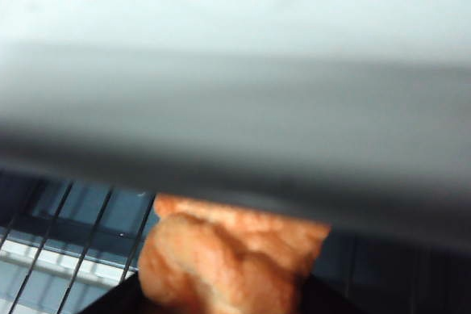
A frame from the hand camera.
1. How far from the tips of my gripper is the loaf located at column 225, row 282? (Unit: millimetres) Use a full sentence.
The straight-line distance between the gripper tips and the loaf located at column 225, row 282 is 34 mm.
